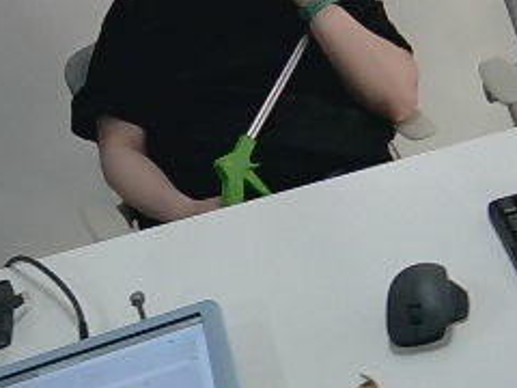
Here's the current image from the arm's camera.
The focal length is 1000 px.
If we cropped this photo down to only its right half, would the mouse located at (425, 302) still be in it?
Yes.

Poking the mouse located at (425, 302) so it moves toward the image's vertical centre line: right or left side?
Right.

